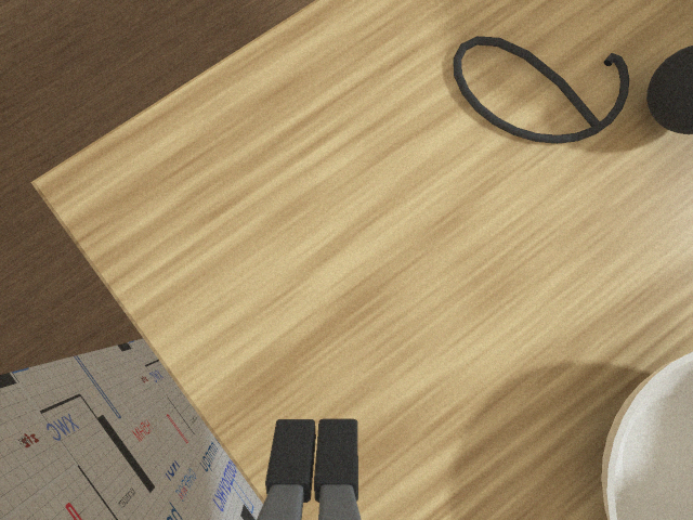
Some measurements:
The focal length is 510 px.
Query: how far apart the surface at (x=393, y=438) and the surface at (x=238, y=69)
Reply in plain English.
Result: The distance separating the surface at (x=393, y=438) and the surface at (x=238, y=69) is roughly 0.182 m.
Query: What's the distance to the surface at (x=393, y=438) from the camera position? Reply in plain English.
Result: The surface at (x=393, y=438) appears at a camera distance of 0.228 m.
Query: Next, the distance between the surface at (x=671, y=40) and the surface at (x=537, y=228). Reply in plain English.
Result: Measured in 3D, the distance from the surface at (x=671, y=40) to the surface at (x=537, y=228) is 0.121 m.
Query: what depth is the surface at (x=238, y=69) at
Reply in plain English.
Result: The surface at (x=238, y=69) sits 0.234 m from the camera.
Query: Based on this photo, what's the distance between the surface at (x=449, y=498) and the surface at (x=404, y=407)? Reply in plain English.
Result: In the real scene, the surface at (x=449, y=498) and the surface at (x=404, y=407) are separated by 0.045 m, point to point.
Query: How far is the surface at (x=381, y=223) from me, looking through this camera? Reply in plain English.
Result: The camera is separated from the surface at (x=381, y=223) by 0.235 m.
Query: What's the depth of the surface at (x=671, y=40) in this frame? Reply in plain English.
Result: Looking through the camera, the surface at (x=671, y=40) is about 0.257 m away.
